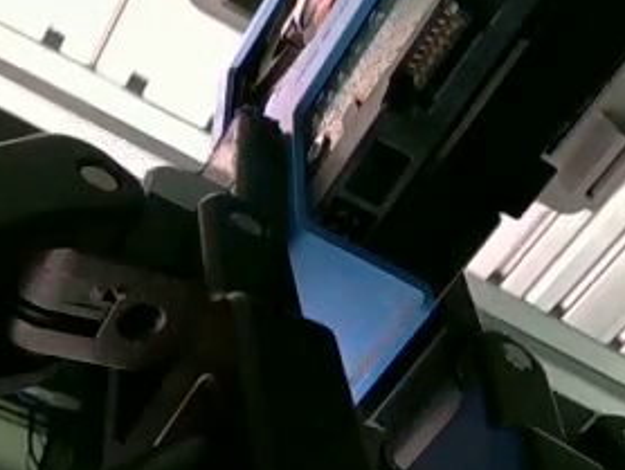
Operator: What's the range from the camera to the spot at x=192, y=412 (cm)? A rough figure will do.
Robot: 10 centimetres
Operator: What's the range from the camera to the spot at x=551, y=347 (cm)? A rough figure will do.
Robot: 47 centimetres
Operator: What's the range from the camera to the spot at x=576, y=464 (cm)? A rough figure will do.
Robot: 10 centimetres
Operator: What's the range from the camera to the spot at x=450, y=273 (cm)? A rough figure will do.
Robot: 14 centimetres
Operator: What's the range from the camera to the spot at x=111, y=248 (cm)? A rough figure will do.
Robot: 11 centimetres
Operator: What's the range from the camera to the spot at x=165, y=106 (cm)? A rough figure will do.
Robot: 40 centimetres
